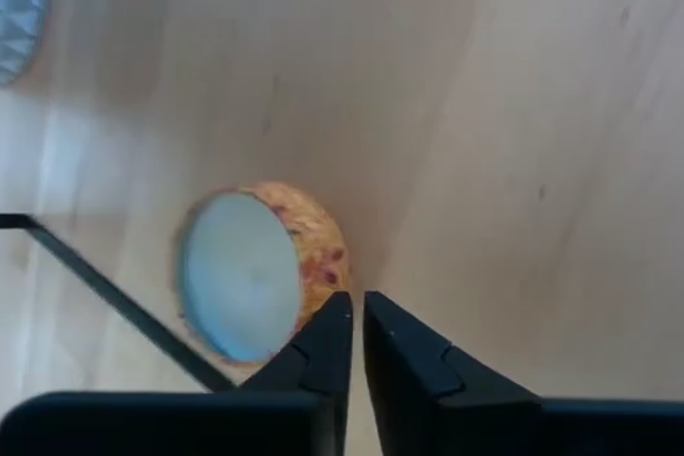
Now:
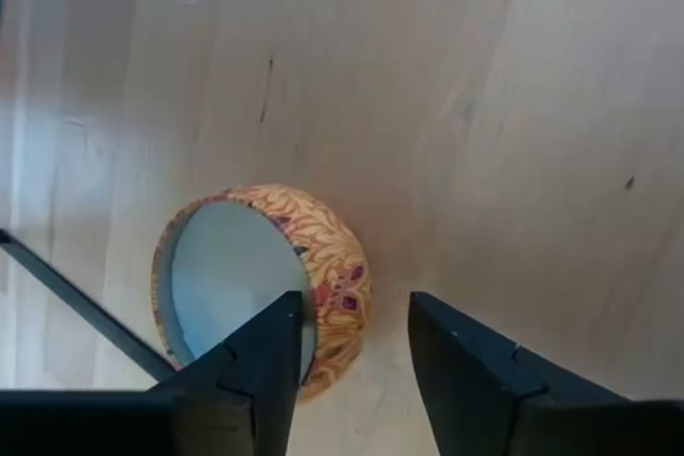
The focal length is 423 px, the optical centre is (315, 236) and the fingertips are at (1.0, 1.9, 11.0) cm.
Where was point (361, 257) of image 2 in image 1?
[341, 242]
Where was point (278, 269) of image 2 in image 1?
[274, 248]
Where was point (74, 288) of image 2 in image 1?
[91, 269]
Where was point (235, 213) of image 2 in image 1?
[243, 202]
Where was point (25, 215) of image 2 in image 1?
[50, 204]
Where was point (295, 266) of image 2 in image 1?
[288, 246]
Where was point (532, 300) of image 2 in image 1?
[469, 281]
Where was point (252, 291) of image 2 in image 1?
[252, 267]
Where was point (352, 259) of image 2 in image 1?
[334, 243]
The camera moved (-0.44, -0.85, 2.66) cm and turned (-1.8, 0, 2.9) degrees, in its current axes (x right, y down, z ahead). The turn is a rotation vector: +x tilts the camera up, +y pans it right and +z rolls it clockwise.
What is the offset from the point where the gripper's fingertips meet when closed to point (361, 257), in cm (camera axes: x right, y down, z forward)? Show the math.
Match in image 1: (341, 242)
Lens distortion: small
Without the rotation = (341, 242) rotated by (1.8, 0, -2.9) degrees = (341, 227)
Parallax in y = 227 - 257 = -30 px
Pixels from centre = 227 - 236 = -9 px
Depth = (focal length · move down - pixels from centre · move ahead) / parallax = (423 · (-0.85) - (-9) · 2.66) / (-30) = (-359.55 - (-23.94)) / (-30) = -335.61 / (-30) = 11.2 cm
Right of the camera = (x - centre x) · depth / focal length = (361 - 315) · 11.2 / 423 = 1.2 cm
Down from the camera = (y - centre y) · depth / focal length = (257 - 236) · 11.2 / 423 = 0.6 cm
Offset = (right, down, depth) - fingertips = (1.2, 0.6, 11.2) - (1.0, 1.9, 11.0) = (0.2, -1.3, 0.2) cm
Between the fingers? maybe
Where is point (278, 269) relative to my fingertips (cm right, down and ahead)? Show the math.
Match in image 1: (274, 248)
Lens distortion: small
Without the rotation = (274, 248) rotated by (1.8, 0, -2.9) degrees = (274, 237)
Parallax in y = 237 - 269 = -32 px
Pixels from centre = 237 - 236 = 1 px
Depth = (focal length · move down - pixels from centre · move ahead) / parallax = (423 · (-0.85) - 1 · 2.66) / (-32) = (-359.55 - 2.66) / (-32) = -362.21 / (-32) = 11.3 cm
Right of the camera = (x - centre x) · depth / focal length = (278 - 315) · 11.3 / 423 = -1.0 cm
Down from the camera = (y - centre y) · depth / focal length = (269 - 236) · 11.3 / 423 = 0.9 cm
Offset = (right, down, depth) - fingertips = (-1.0, 0.9, 11.3) - (1.0, 1.9, 11.0) = (-2.0, -1.0, 0.3) cm
Between the fingers? maybe
